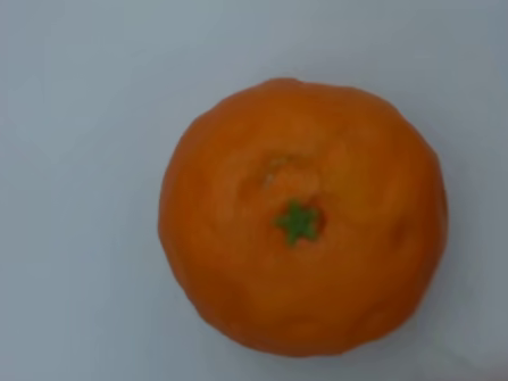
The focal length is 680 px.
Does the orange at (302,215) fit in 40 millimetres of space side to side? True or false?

false

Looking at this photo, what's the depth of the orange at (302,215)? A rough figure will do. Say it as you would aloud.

one hundred forty-five millimetres

